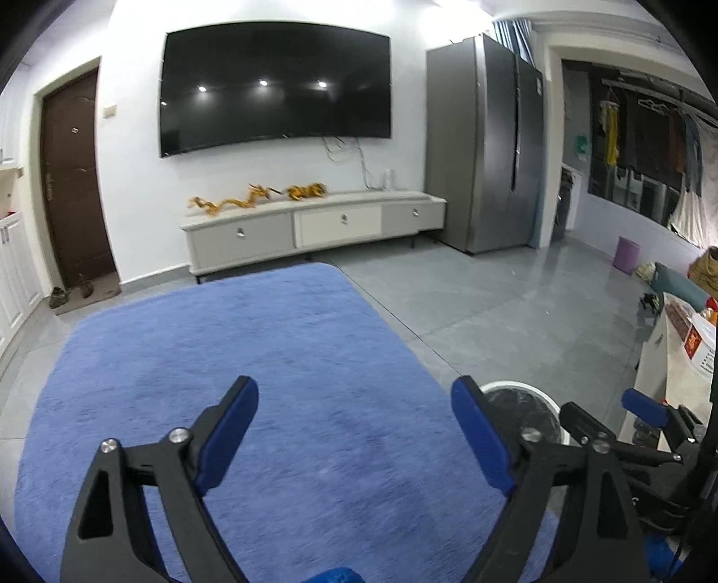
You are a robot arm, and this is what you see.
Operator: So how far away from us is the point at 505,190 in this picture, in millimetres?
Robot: ~1760 mm
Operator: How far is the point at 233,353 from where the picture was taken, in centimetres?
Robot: ~32.2 cm
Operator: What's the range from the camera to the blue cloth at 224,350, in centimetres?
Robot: ~32.5 cm
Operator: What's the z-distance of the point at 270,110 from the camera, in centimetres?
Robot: ~131.6 cm
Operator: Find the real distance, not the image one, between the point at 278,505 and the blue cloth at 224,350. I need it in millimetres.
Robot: ~216 mm
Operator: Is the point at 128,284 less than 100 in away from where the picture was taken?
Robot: Yep
